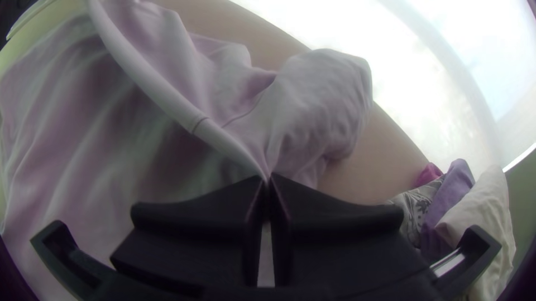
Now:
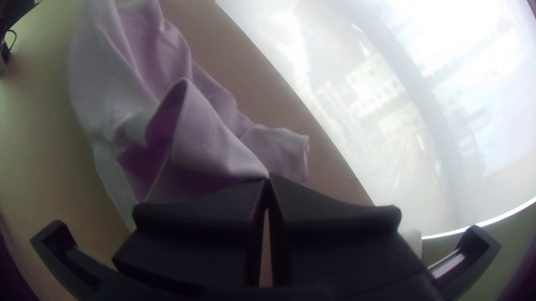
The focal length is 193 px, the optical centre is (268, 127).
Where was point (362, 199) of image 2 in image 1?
[417, 157]
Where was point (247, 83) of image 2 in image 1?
[249, 43]
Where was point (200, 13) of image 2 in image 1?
out of view
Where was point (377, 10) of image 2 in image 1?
out of view
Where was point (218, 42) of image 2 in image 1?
[202, 11]
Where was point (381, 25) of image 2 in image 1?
out of view
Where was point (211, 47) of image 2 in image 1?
[195, 16]
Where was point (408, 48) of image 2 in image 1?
out of view
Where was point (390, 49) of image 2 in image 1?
out of view
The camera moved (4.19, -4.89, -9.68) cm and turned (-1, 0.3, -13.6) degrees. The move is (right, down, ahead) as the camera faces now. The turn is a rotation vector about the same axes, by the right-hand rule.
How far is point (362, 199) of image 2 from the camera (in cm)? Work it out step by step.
In image 1: (417, 157)
Lens distortion: too large to triangulate
Depth ≈ 36.8 cm
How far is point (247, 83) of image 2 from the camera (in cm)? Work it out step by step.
In image 1: (249, 43)
Lens distortion: too large to triangulate
Depth ≈ 35.5 cm
